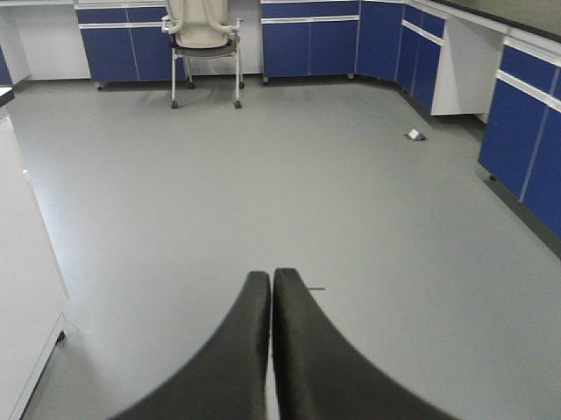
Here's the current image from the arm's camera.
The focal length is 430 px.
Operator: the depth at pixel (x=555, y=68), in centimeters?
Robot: 155.6 centimeters
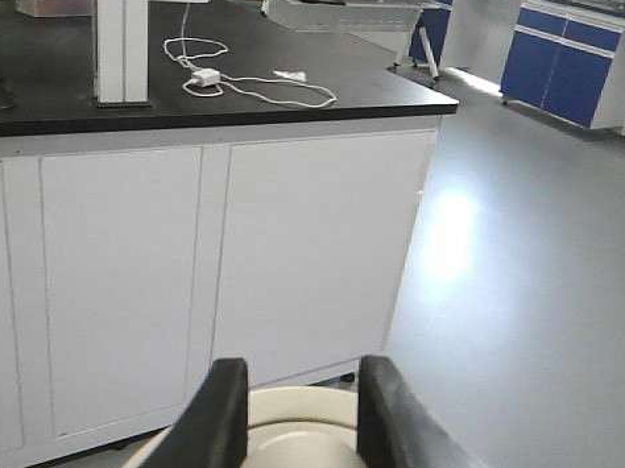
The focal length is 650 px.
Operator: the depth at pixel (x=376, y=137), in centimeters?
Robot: 140.5 centimeters
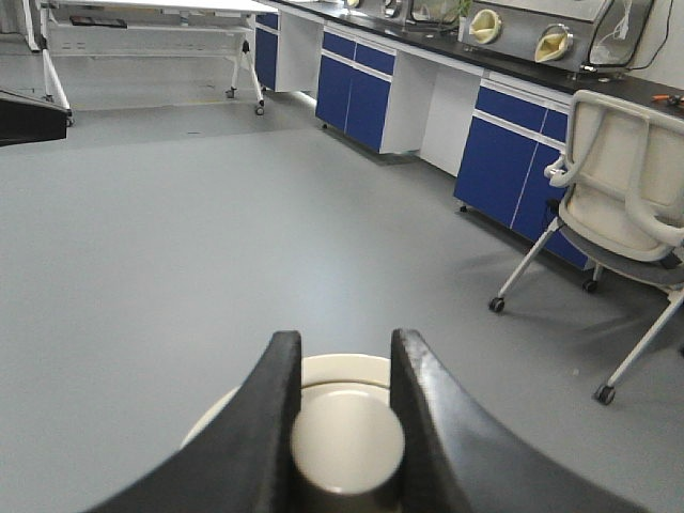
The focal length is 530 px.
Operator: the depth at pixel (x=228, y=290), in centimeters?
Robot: 192.2 centimeters
